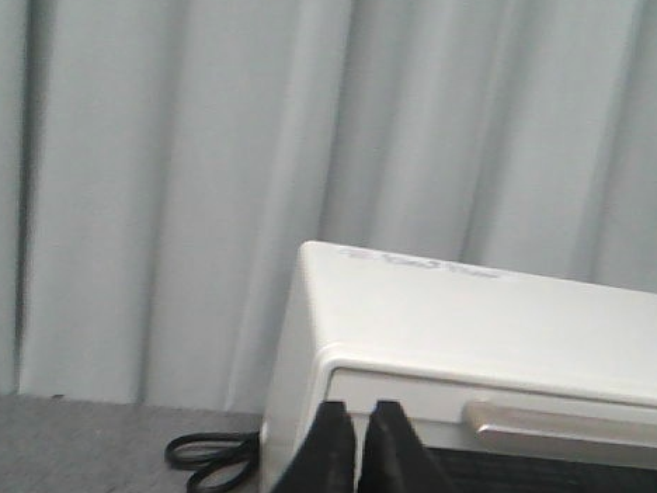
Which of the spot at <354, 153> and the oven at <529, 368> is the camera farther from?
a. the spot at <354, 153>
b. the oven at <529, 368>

a

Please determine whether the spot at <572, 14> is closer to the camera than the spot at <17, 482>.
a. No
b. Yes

a

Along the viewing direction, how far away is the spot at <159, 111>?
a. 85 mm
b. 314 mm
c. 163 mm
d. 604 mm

d

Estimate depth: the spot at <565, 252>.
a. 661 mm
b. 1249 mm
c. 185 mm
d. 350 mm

a

